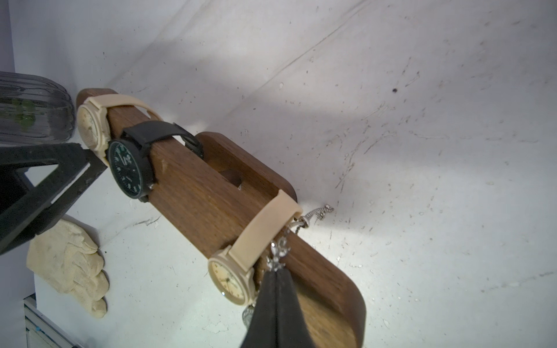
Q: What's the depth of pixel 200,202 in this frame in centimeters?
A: 11.9 centimetres
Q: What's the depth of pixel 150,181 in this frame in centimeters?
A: 13.3 centimetres
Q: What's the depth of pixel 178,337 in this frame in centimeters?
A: 26.5 centimetres
